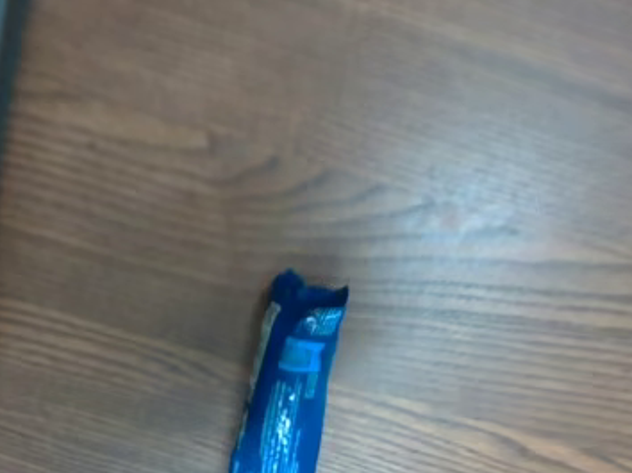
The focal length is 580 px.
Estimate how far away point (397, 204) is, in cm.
34.0
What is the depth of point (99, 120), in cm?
32.3
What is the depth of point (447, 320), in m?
0.351
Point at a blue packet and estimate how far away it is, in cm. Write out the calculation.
Location: (279, 441)
Edges: (241, 429), (318, 445)
Size in the image = √((318 − 241)² + (445 − 429)²) = 79 px
True size ≈ 4.3 cm
Depth = focal length × true size / size in the image = 580 × 4.3 / 79 = 31.6 cm
